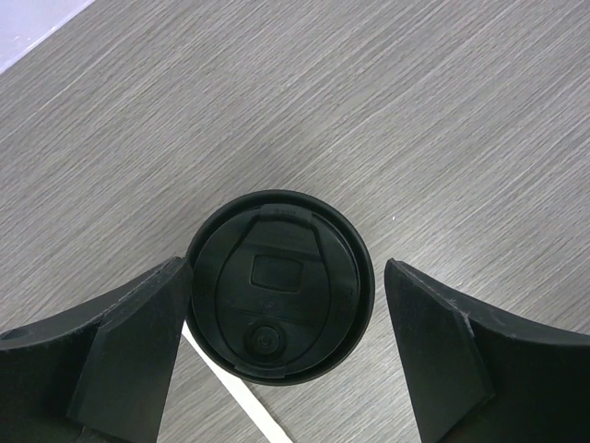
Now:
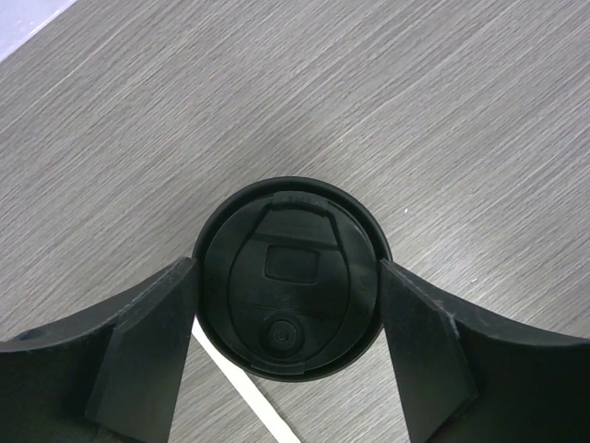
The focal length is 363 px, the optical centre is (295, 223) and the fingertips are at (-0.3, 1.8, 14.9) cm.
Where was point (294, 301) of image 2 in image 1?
[278, 308]
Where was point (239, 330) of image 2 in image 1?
[225, 334]
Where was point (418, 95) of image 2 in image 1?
[404, 107]
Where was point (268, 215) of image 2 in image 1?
[256, 226]
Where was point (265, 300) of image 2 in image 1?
[251, 306]
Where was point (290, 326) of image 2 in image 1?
[273, 331]
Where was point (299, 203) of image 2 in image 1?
[285, 215]
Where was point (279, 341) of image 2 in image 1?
[262, 346]
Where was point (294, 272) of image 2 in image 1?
[278, 280]
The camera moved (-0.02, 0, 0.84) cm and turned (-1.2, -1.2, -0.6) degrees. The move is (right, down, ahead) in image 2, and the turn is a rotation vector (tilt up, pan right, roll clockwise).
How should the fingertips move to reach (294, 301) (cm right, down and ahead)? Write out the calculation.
In image 1: (278, 308)
Lens distortion: small
Corrected for the turn = (278, 308) rotated by (1.2, 1.2, 0.6) degrees = (285, 300)
Disparity in x = 285 − 294 = -9 px, too small to triangulate
Estimated depth ≈ 14.4 cm
Right of the camera = (x − centre x) × depth ÷ focal length = (294 − 295) × 14.4 ÷ 363 = 0.0 cm
Down from the camera = (y − centre y) × depth ÷ focal length = (301 − 223) × 14.4 ÷ 363 = 3.1 cm
From the fingertips = (right, down, depth) − fingertips = (0.0, 3.1, 14.4) − (-0.3, 1.8, 14.9) = (0.3, 1.3, -0.5) cm
Between the fingers? yes
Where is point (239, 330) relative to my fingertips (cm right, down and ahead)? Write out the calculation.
In image 1: (225, 334)
Lens distortion: small
Corrected for the turn = (225, 334) rotated by (1.2, 1.2, 0.6) degrees = (232, 325)
Disparity in x = 232 − 239 = -7 px, too small to triangulate
Estimated depth ≈ 14.6 cm
Right of the camera = (x − centre x) × depth ÷ focal length = (239 − 295) × 14.6 ÷ 363 = -2.3 cm
Down from the camera = (y − centre y) × depth ÷ focal length = (330 − 223) × 14.6 ÷ 363 = 4.3 cm
From the fingertips = (right, down, depth) − fingertips = (-2.3, 4.3, 14.6) − (-0.3, 1.8, 14.9) = (-2.0, 2.5, -0.3) cm
Between the fingers? maybe
